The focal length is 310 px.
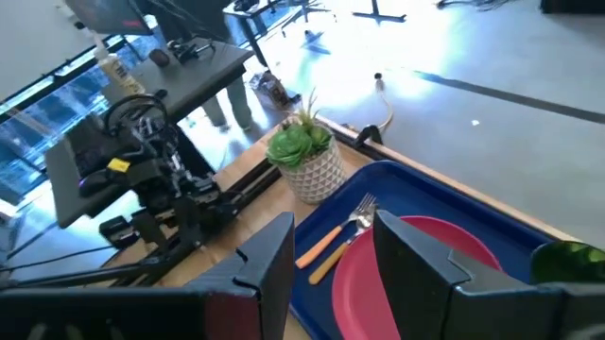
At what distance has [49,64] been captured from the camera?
2.47m

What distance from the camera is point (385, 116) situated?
7.014 ft

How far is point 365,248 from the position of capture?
21.29 inches

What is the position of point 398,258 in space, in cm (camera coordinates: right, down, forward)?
(2.5, 2.4, 8.3)

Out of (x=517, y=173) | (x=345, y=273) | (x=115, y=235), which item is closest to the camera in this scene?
(x=115, y=235)

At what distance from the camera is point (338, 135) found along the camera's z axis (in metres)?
0.80

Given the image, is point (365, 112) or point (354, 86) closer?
point (365, 112)

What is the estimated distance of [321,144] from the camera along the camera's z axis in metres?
0.61

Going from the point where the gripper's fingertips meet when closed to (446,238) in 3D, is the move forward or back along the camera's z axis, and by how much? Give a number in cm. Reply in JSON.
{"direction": "forward", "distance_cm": 39.3}

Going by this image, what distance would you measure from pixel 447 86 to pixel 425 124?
0.40 metres

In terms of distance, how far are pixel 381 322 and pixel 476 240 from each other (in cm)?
19.2

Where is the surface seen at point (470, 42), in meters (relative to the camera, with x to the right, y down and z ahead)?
(1.264, -1.001, 2.381)

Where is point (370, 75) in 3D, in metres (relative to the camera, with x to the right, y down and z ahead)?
(0.515, -0.802, 2.562)

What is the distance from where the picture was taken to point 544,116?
1679 mm

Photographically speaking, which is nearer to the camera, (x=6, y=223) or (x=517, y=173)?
(x=517, y=173)

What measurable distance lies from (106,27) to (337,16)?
3050 mm

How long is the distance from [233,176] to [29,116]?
110.12 inches

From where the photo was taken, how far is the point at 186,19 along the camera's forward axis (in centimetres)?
128.4

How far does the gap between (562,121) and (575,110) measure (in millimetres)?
103

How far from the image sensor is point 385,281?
9.4 cm

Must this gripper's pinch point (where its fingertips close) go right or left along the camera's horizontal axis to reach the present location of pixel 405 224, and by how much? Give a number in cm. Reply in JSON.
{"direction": "right", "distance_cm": 1.9}

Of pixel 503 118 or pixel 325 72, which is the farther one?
pixel 325 72

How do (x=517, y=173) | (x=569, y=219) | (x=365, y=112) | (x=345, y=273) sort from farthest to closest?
(x=365, y=112)
(x=517, y=173)
(x=569, y=219)
(x=345, y=273)

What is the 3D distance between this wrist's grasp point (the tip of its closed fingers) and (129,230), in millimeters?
465

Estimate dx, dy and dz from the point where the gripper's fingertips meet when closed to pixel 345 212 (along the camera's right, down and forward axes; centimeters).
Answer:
(6.6, 6.8, 52.5)

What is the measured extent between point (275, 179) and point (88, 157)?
26.96 inches

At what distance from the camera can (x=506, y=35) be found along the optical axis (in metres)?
2.29
